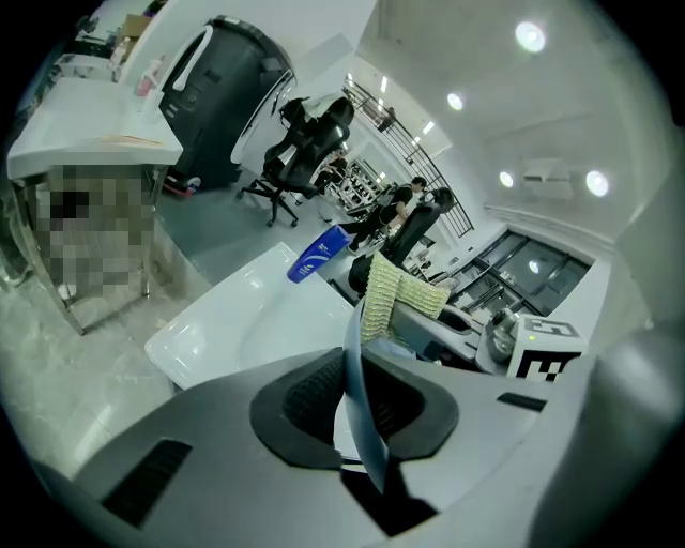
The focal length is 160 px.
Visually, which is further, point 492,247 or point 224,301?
point 492,247

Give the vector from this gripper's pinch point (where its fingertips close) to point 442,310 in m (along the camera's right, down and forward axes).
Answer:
(0.109, -0.007, 0.066)

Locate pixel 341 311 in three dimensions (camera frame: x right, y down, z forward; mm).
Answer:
(-12, 122, 485)

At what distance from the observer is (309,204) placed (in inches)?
102.39

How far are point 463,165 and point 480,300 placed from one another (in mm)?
4821

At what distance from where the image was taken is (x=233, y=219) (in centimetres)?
102.2

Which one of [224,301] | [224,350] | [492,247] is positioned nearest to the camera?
[224,350]

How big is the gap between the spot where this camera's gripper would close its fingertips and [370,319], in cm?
5.5

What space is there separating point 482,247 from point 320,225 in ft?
18.986

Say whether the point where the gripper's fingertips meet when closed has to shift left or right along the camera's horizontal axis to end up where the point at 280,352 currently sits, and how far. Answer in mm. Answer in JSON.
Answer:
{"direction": "left", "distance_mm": 127}

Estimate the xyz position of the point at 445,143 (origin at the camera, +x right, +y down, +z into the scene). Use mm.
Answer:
(3584, -4629, 4345)

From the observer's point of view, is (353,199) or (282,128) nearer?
(282,128)

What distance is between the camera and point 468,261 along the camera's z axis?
16.201 ft

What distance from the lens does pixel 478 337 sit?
0.416 ft

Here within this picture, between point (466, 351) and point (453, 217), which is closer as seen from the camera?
point (466, 351)

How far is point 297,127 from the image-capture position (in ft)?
3.132

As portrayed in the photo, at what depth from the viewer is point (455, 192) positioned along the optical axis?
5.172 m

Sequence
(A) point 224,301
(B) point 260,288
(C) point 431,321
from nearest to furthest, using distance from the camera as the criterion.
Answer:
1. (C) point 431,321
2. (A) point 224,301
3. (B) point 260,288

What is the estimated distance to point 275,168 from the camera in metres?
1.087

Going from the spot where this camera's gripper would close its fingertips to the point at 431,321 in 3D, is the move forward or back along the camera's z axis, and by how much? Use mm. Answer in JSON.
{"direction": "forward", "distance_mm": 36}

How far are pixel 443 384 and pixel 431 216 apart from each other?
85.0 cm

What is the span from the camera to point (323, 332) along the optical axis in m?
0.384

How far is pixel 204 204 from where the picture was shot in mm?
854

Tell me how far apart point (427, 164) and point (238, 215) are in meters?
6.509

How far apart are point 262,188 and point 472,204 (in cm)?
720.7

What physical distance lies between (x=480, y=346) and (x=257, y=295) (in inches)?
13.55

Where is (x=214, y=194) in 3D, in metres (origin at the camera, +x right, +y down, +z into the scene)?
(-1.011, -0.602, 0.970)
